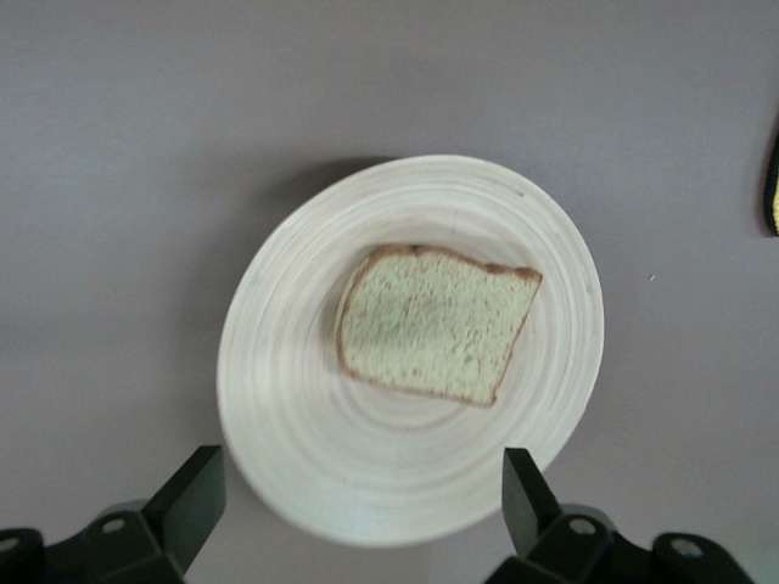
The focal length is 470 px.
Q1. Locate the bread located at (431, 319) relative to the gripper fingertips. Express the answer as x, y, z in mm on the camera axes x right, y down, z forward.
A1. (38, -46, 183)

